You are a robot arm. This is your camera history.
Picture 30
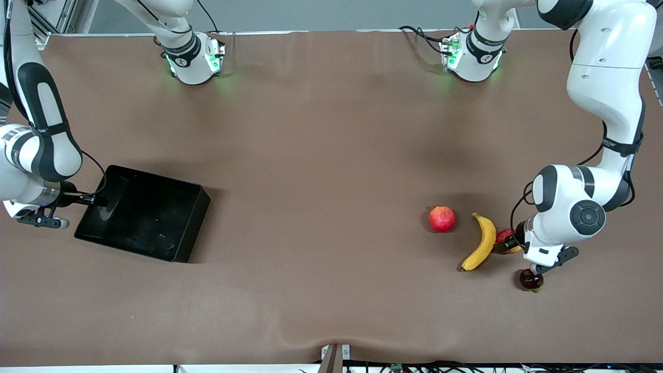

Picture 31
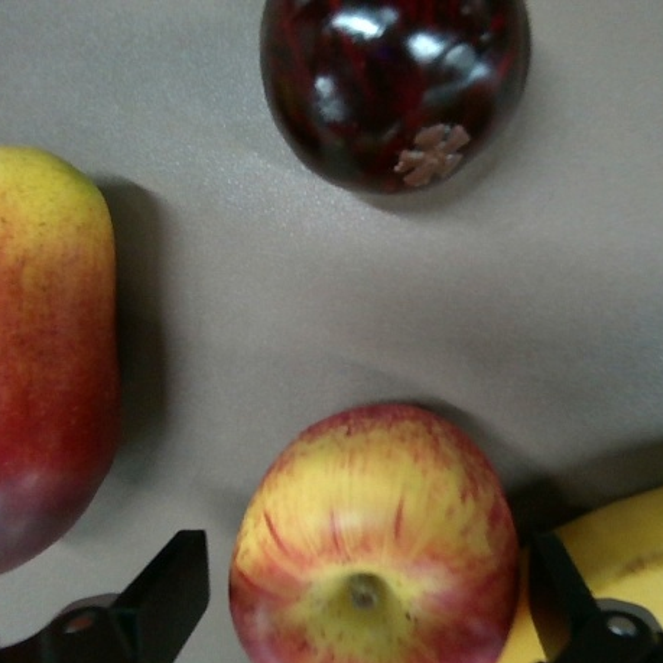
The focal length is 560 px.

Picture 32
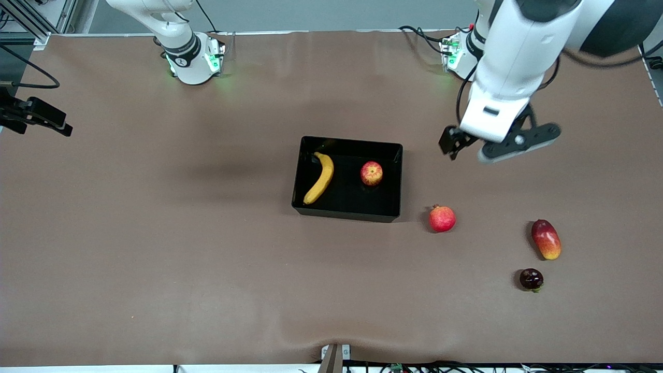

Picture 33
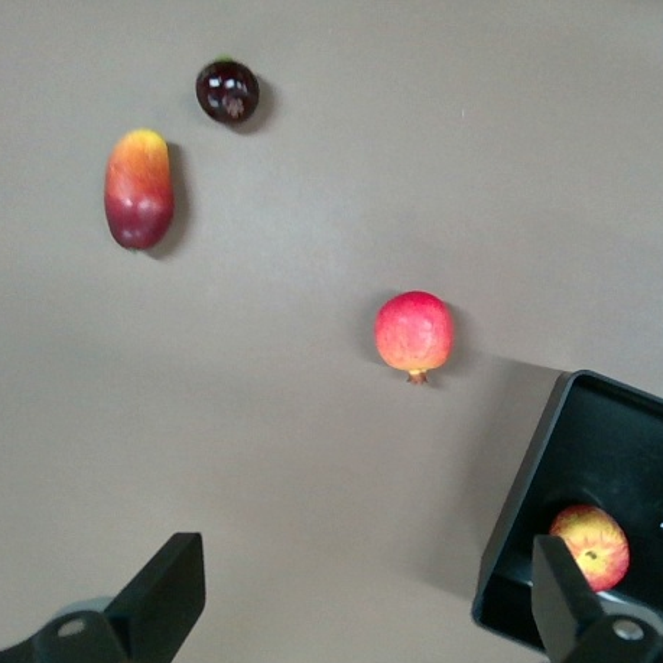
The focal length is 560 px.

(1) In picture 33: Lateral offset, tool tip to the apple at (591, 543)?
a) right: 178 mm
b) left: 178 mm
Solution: a
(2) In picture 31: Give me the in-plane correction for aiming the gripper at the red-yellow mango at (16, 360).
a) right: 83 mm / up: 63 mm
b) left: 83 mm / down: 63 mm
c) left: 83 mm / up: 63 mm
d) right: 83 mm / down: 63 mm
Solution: c
